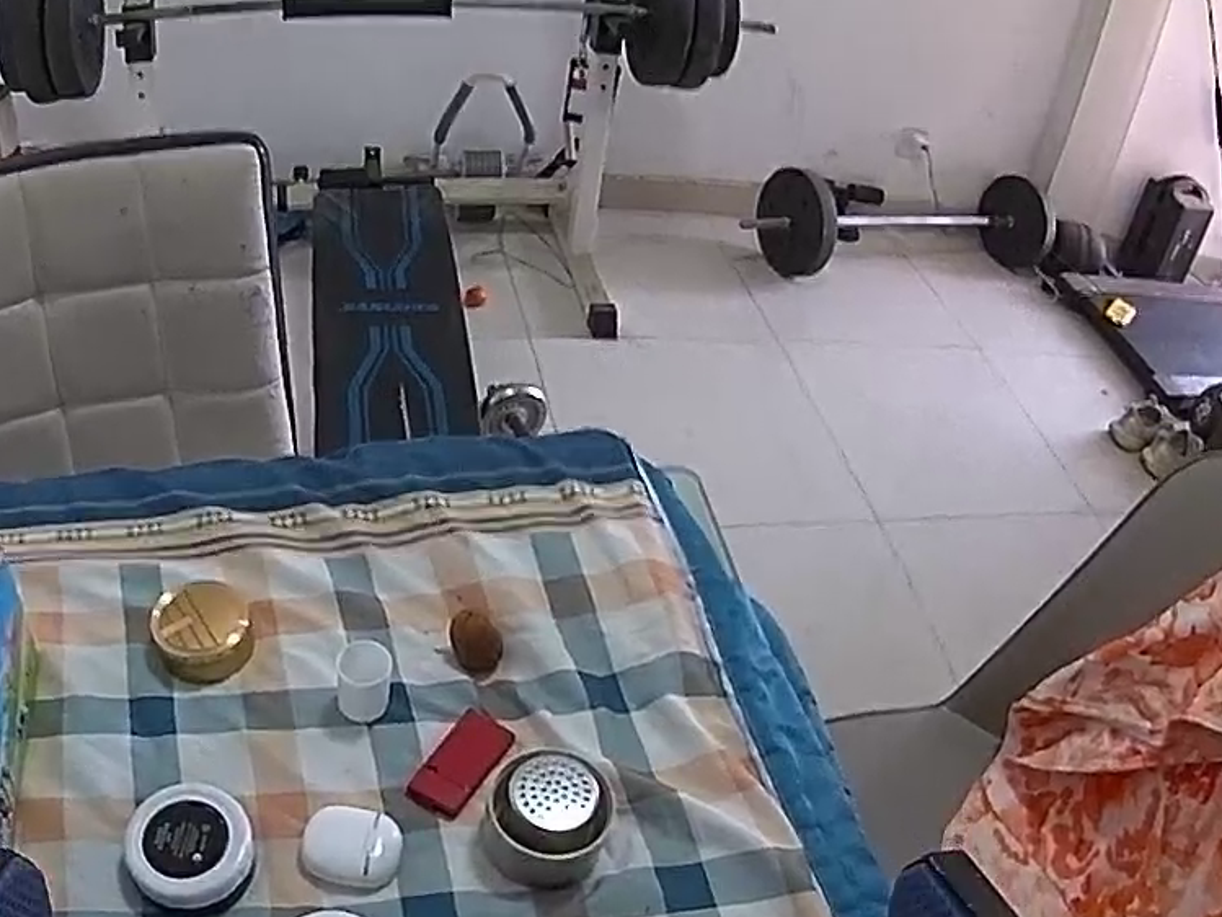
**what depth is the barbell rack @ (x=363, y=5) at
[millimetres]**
1833 millimetres

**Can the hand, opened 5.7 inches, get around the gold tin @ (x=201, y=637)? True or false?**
True

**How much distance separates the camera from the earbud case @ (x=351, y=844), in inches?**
22.2 inches

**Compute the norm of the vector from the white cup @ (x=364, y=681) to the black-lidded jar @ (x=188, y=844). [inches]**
6.0 inches

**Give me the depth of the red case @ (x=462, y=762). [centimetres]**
61.1 centimetres

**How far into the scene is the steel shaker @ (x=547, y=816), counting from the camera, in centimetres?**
53.8 centimetres

